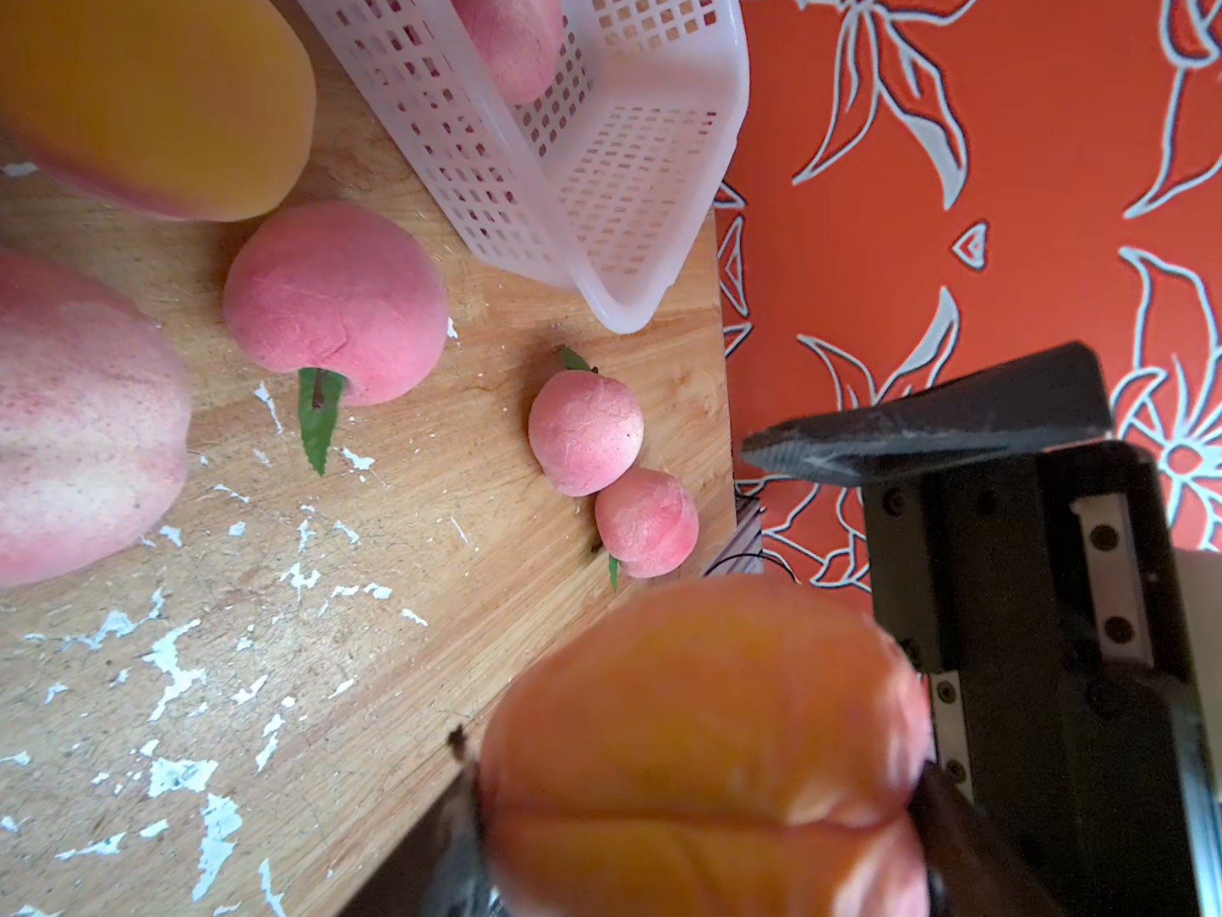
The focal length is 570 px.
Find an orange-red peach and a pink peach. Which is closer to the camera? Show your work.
Orange-red peach: pixel (710, 753), depth ≈ 7.2 cm
Pink peach: pixel (510, 32), depth ≈ 25.7 cm
Comparison: 7.2 < 25.7
Closer: orange-red peach
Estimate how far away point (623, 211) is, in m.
0.352
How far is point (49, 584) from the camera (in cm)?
18.7
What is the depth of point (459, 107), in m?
0.226
